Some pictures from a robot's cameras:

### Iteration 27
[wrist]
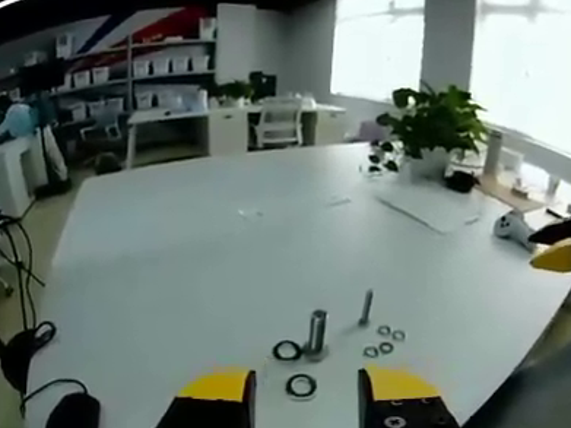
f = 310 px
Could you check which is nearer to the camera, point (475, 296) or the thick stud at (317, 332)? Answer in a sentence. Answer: Looking at point (475, 296) and the thick stud at (317, 332), the camera sits closer to the thick stud at (317, 332).

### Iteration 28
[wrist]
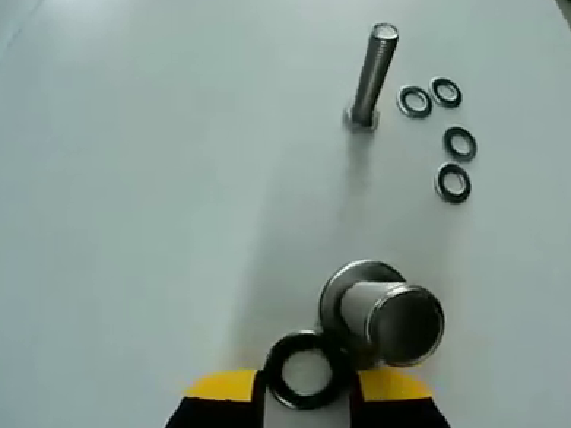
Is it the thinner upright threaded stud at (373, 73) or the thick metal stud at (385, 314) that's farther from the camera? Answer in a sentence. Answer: Between the thinner upright threaded stud at (373, 73) and the thick metal stud at (385, 314), the one lying at greater depth is the thinner upright threaded stud.
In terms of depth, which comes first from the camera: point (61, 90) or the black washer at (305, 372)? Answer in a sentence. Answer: Measured from the camera, the closer of point (61, 90) and the black washer at (305, 372) is the black washer at (305, 372).

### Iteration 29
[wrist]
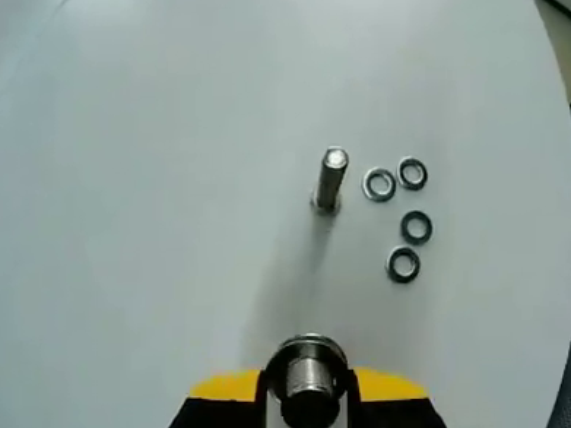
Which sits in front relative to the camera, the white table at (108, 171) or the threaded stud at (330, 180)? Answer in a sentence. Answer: Weighing the white table at (108, 171) against the threaded stud at (330, 180) for camera distance, the nearer is the threaded stud.
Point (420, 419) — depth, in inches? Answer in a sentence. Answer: From the viewpoint of this photo, point (420, 419) is 2.5 inches away.
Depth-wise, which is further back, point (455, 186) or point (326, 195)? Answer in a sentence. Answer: Ranking point (455, 186) and point (326, 195) by depth, the farther comes out as point (455, 186).
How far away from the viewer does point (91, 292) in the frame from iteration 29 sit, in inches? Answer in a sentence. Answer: Seen from the camera, point (91, 292) in the frame from iteration 29 lies at a depth of 6.6 inches.

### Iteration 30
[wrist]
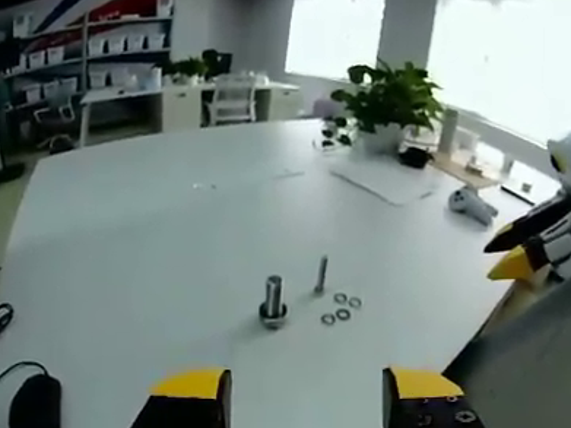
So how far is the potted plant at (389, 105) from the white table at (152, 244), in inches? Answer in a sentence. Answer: Taking depth into account, the potted plant at (389, 105) and the white table at (152, 244) are 37.8 inches apart.
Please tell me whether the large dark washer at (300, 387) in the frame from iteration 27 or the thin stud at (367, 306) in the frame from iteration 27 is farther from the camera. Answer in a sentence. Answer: Of the large dark washer at (300, 387) in the frame from iteration 27 and the thin stud at (367, 306) in the frame from iteration 27, the one sitting further away is the thin stud.

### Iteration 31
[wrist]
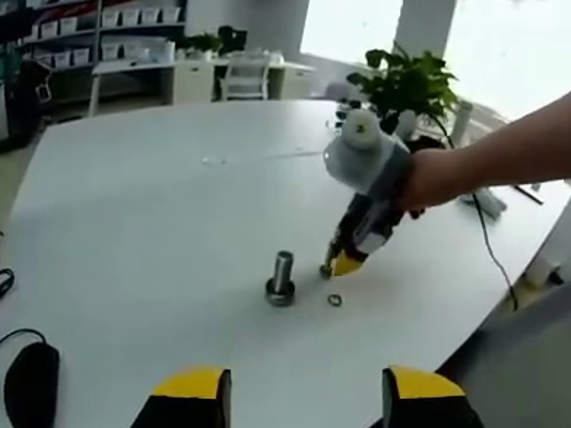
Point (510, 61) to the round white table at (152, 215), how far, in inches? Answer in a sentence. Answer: The distance of point (510, 61) from the round white table at (152, 215) is about 131.0 inches.
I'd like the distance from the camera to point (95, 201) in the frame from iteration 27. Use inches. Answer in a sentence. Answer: The range from the camera to point (95, 201) in the frame from iteration 27 is 31.9 inches.

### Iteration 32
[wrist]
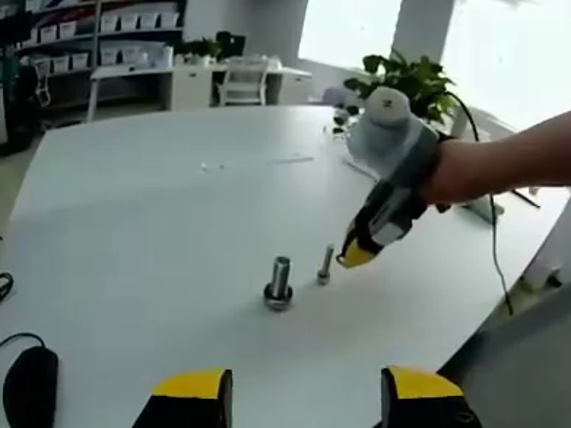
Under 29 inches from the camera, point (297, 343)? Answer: yes
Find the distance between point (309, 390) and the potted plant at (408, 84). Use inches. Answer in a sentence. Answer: The segment joining point (309, 390) and the potted plant at (408, 84) has a length of 42.5 inches.
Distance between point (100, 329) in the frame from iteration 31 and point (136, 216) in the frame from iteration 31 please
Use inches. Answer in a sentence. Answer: The distance separating point (100, 329) in the frame from iteration 31 and point (136, 216) in the frame from iteration 31 is roughly 9.1 inches.
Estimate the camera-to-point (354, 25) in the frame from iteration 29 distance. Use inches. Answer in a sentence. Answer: From where the picture was taken, point (354, 25) in the frame from iteration 29 is about 8.1 inches away.
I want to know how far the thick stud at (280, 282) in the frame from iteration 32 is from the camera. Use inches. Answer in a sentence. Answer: The z-distance from the camera to the thick stud at (280, 282) in the frame from iteration 32 is 14.0 inches.
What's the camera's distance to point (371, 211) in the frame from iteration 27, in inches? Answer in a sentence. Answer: Seen from the camera, point (371, 211) in the frame from iteration 27 lies at a depth of 30.6 inches.
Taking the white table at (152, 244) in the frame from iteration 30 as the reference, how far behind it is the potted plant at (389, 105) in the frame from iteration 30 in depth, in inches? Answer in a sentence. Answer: The front-to-back separation from the white table at (152, 244) in the frame from iteration 30 back to the potted plant at (389, 105) in the frame from iteration 30 is 22.6 inches.
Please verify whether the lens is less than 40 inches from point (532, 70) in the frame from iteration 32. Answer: no
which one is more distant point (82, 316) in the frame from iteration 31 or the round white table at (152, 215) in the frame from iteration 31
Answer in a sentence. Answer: Seen from the camera, of point (82, 316) in the frame from iteration 31 and the round white table at (152, 215) in the frame from iteration 31 the further one is the round white table at (152, 215) in the frame from iteration 31.
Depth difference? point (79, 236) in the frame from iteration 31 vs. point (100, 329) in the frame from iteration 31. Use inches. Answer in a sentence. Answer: The distance from the camera to point (79, 236) in the frame from iteration 31 exceeds that to point (100, 329) in the frame from iteration 31 by 4.9 inches.
